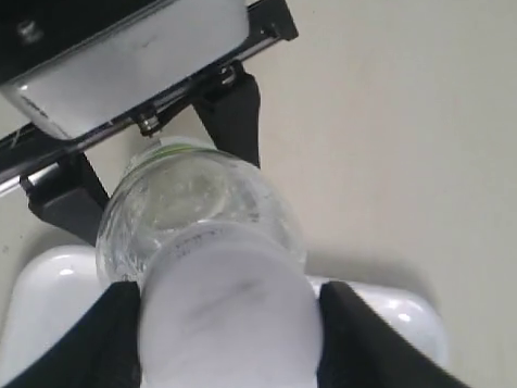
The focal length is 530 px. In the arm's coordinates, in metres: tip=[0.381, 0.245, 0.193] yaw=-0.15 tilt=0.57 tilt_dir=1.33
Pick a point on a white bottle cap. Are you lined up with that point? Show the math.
White bottle cap: pixel (228, 337)
Going straight down, the gripper lands at: (198, 301)
Gap right in the image: about -0.003 m
Gap up in the image: about 0.000 m
Image right, in the arm's axes = (cos(yaw), sin(yaw)) = (cos(-0.15), sin(-0.15)) = (0.989, -0.149)
Image up, in the arm's axes = (-sin(yaw), cos(yaw)) = (0.149, 0.989)
Move = gap right * image right + gap up * image up = -0.003 * (0.989, -0.149) + 0.000 * (0.149, 0.989) = (-0.003, 0.000) m
Goal = tip + move = (0.381, 0.245) + (-0.003, 0.000) = (0.378, 0.245) m
Distance to move = sqrt((-0.003)^2 + 0.000^2) = 0.003 m
Lined up (within 0.02 m)? 0.003 < 0.02, so yes
